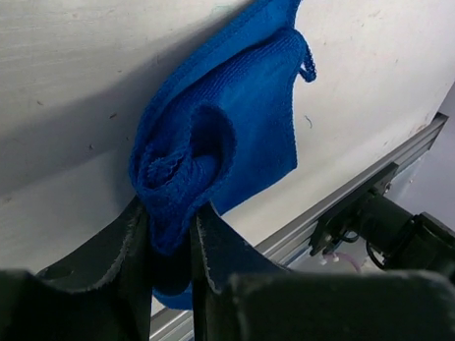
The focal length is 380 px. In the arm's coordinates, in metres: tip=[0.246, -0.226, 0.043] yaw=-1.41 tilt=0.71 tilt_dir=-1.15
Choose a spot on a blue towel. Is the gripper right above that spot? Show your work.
Blue towel: pixel (214, 141)
Spot straight below the gripper: (126, 141)
Offset right in the image ~ 0.021 m
Offset up in the image ~ 0.013 m
Image right, in the arm's axes = (cos(yaw), sin(yaw)) = (cos(-1.41), sin(-1.41)) = (0.160, -0.987)
Image up, in the arm's axes = (-sin(yaw), cos(yaw)) = (0.987, 0.160)
Move = offset right * image right + offset up * image up = 0.021 * (0.160, -0.987) + 0.013 * (0.987, 0.160) = (0.016, -0.019) m
New position = tip + move = (0.246, -0.226) + (0.016, -0.019) = (0.262, -0.245) m
Length of the move = sqrt(0.016**2 + (-0.019)**2) = 0.025 m
Lined up (within 0.02 m)? 0.025 >= 0.02, so no
